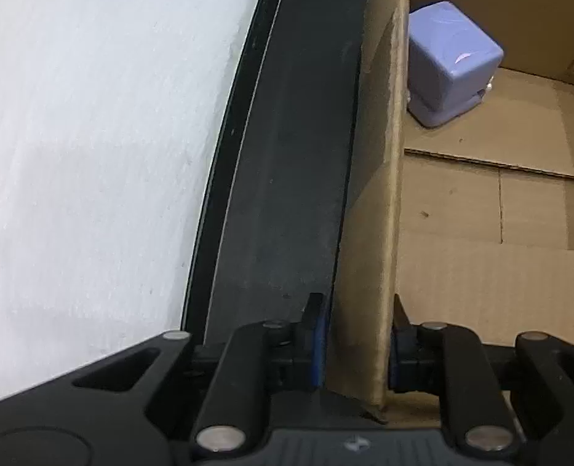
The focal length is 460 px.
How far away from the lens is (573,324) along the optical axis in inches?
7.39

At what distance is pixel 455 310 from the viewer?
0.19m

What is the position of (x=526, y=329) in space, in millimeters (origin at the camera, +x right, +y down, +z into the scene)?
(109, 47, 188)

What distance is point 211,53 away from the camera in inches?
9.57

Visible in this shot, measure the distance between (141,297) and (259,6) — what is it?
0.518 ft

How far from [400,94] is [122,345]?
0.17m

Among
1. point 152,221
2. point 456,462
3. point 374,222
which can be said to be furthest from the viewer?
point 152,221

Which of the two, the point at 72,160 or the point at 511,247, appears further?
the point at 72,160

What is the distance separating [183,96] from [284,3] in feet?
0.28

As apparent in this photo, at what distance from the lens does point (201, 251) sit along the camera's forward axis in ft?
0.64

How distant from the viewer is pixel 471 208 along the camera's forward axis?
208 millimetres

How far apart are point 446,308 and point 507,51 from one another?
148mm

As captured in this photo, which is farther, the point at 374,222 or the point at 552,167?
the point at 552,167

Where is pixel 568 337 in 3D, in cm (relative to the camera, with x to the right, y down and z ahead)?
(13.4, 5.4, 18.6)

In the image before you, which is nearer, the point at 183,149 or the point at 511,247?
the point at 511,247

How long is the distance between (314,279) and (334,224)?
0.091 feet

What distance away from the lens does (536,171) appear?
0.21 m

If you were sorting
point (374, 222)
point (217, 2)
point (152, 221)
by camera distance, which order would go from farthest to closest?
point (217, 2) → point (152, 221) → point (374, 222)

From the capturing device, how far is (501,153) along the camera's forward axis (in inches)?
8.39

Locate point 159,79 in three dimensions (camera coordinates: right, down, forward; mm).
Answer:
(-74, -84, 240)

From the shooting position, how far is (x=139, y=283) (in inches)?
8.34

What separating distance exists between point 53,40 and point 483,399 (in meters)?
0.30

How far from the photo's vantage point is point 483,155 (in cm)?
21.3
